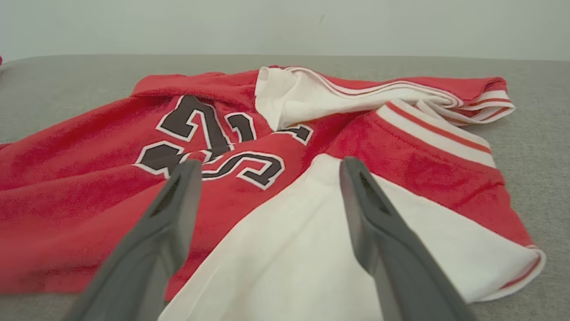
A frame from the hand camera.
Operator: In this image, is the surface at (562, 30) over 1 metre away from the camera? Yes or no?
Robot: no
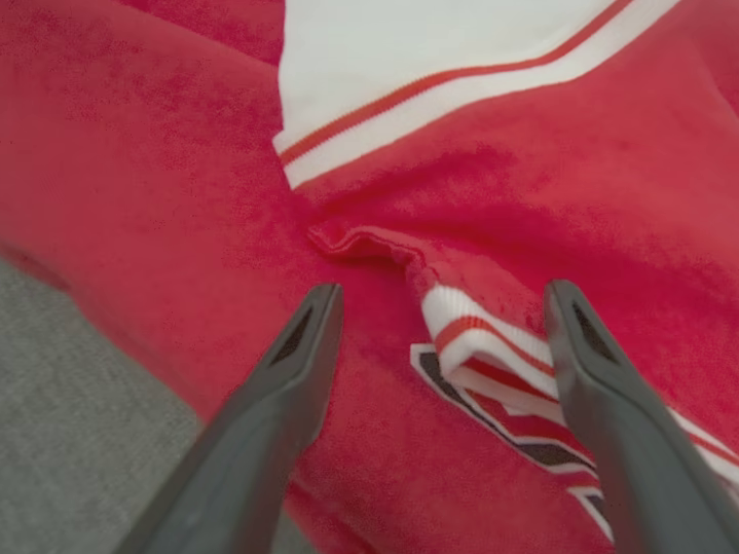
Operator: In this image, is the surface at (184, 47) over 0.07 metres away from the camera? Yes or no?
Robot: yes
